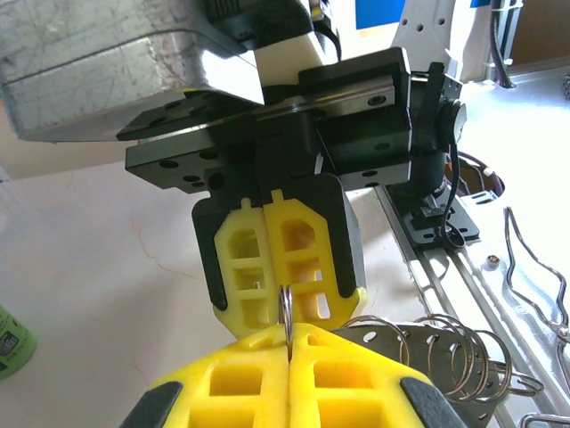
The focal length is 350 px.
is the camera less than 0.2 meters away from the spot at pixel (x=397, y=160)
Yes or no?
Yes.
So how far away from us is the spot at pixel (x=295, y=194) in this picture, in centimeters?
Around 11 centimeters.
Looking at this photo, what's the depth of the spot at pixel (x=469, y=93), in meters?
0.62 meters from the camera.
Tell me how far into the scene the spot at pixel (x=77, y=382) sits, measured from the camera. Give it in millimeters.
Close to 305 millimeters.
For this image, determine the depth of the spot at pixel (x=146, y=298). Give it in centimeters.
Looks like 37 centimeters.
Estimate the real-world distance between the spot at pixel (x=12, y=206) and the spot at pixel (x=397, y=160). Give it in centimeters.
That's roughly 66 centimeters.
